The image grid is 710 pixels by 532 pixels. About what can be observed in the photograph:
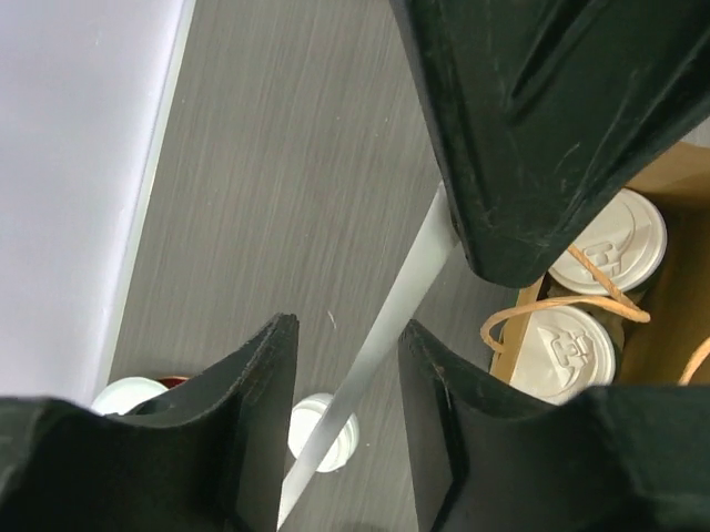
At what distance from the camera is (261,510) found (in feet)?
0.28

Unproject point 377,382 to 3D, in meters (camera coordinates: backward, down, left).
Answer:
(-0.531, 0.140, -0.026)

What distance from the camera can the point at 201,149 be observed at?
0.62m

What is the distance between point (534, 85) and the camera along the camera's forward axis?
6.1cm

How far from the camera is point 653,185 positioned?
30.9 cm

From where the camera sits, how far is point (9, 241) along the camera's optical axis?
20.41 inches

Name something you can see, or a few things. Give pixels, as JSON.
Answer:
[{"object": "strip", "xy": [377, 345]}]

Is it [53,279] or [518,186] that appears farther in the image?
[53,279]

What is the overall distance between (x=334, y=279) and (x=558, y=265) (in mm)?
277

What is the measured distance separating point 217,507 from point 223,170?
1.941 feet

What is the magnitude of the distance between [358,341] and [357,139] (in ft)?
0.83

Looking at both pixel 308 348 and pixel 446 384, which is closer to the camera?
pixel 446 384

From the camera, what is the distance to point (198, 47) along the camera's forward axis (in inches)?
24.59

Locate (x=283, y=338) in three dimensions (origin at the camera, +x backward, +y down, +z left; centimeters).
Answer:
(-11.7, 1.9, 1.9)

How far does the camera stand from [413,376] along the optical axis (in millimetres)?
107

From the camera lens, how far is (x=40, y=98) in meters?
0.51

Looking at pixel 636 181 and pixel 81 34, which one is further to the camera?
pixel 81 34

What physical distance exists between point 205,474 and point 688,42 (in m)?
0.09
